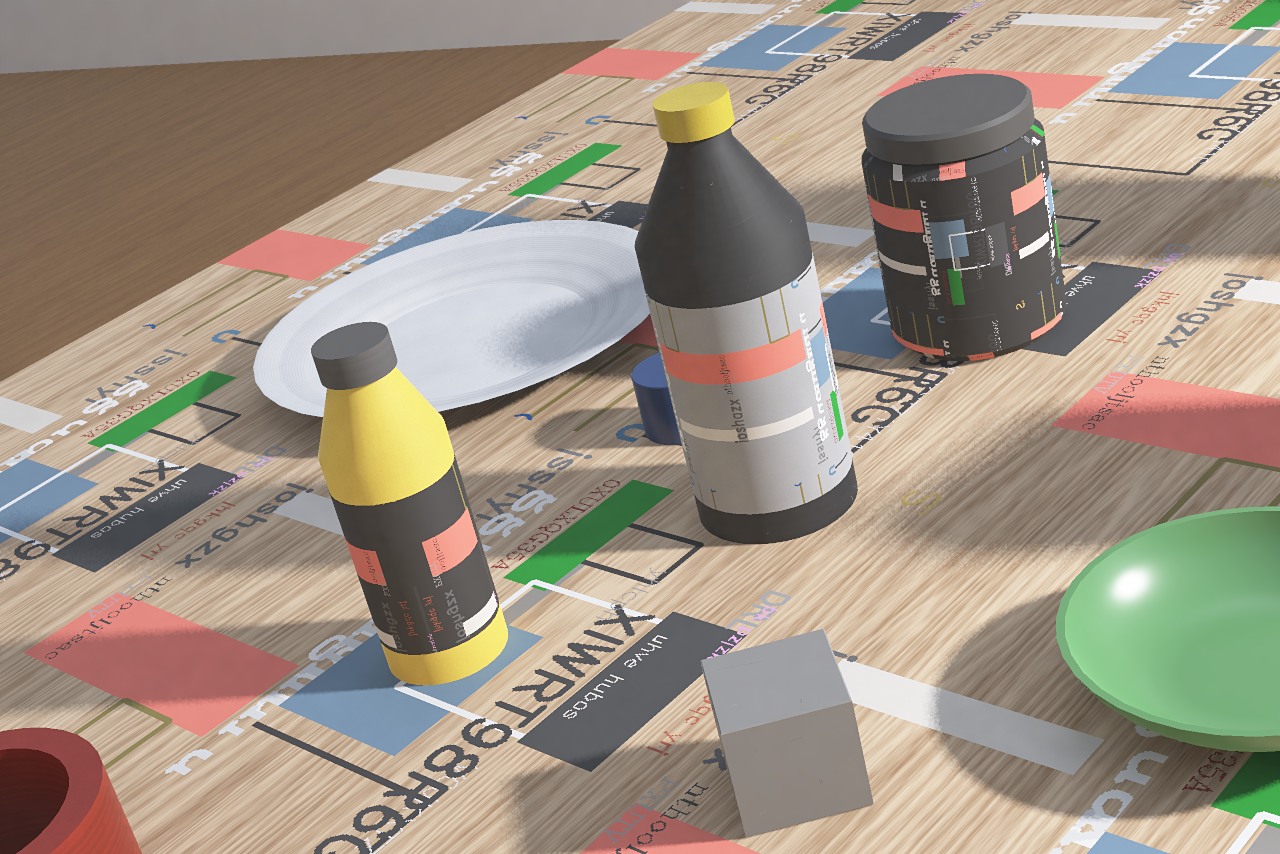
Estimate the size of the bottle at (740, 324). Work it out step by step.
True size ≈ 19.2 cm
Edges: (687, 85), (788, 540)
Size in the image = √((788 - 687)² + (540 - 85)²) = 466 px
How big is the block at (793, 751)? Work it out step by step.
True size ≈ 6.1 cm
Edges: (766, 643), (811, 820)
Size in the image = √((811 - 766)² + (820 - 643)²) = 183 px
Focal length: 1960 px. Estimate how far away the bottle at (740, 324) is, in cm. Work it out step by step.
Distance = focal length · true size / size in the image = 1960 · 19.2 / 466 = 80.8 cm
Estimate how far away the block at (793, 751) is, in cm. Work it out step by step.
Distance = focal length · true size / size in the image = 1960 · 6.1 / 183 = 65.3 cm
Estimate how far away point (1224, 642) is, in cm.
68.7
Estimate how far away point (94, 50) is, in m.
4.377
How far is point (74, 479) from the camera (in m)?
1.022
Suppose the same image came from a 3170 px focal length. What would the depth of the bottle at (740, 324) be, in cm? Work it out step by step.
Distance = focal length · true size / size in the image = 3170 · 19.2 / 466 = 130.6 cm
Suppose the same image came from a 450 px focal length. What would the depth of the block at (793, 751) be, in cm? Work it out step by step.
Distance = focal length · true size / size in the image = 450 · 6.1 / 183 = 15.0 cm
